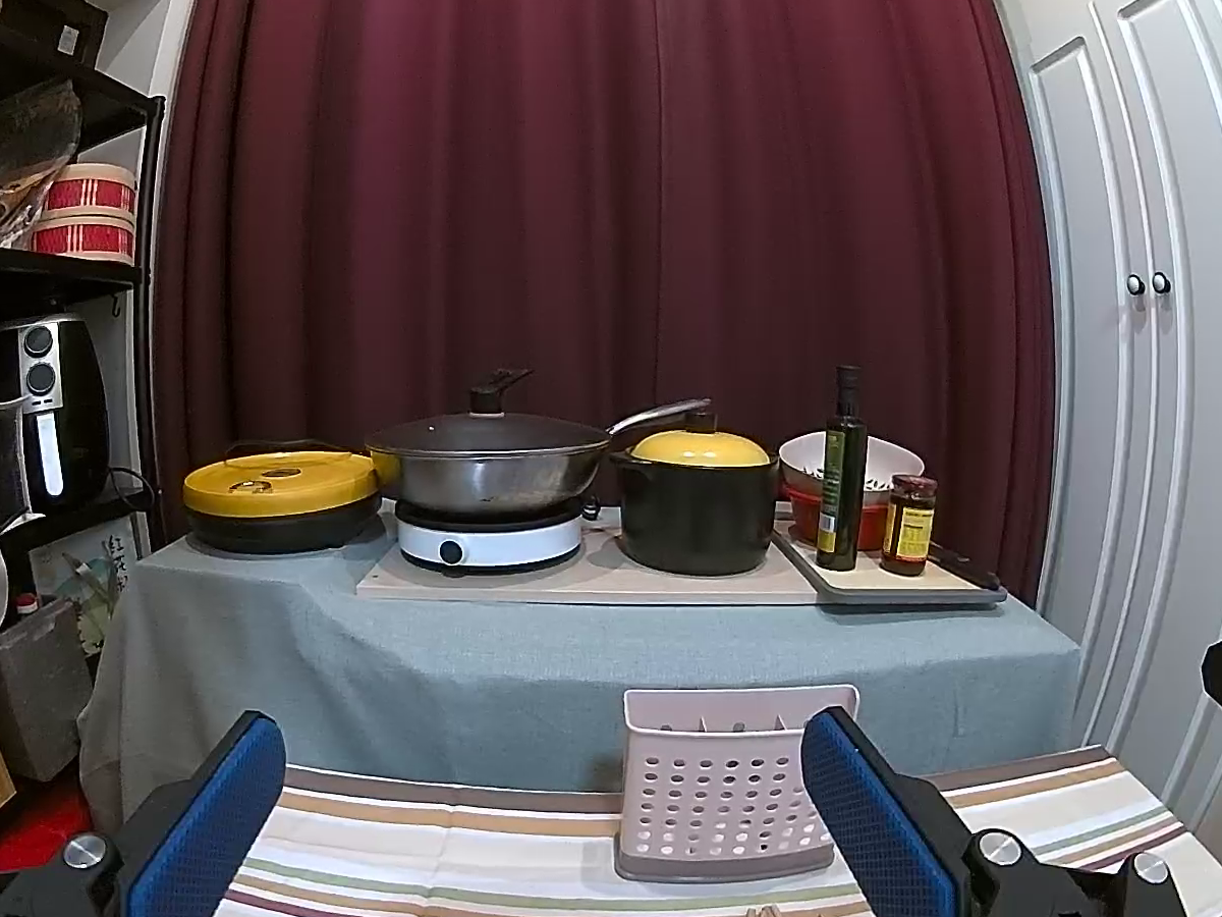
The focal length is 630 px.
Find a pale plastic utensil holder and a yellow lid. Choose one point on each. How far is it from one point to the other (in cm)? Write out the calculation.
Pale plastic utensil holder: at (716, 805), depth ~ 41.9 cm
Yellow lid: at (671, 445), depth ~ 78.8 cm
Offset across the image ~ 31.8 cm
Depth offset = 78.8 - 41.9 = 36.9 cm
Distance = sqrt(offset across the image**2 + depth offset**2) = sqrt(31.8**2 + 36.9**2) = 48.7 cm
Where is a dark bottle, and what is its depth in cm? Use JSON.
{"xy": [846, 432], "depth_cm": 72.8}
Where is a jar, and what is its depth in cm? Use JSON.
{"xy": [908, 524], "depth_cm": 72.6}
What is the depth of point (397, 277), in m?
1.08
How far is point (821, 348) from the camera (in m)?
1.06
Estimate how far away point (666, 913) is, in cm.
40.8
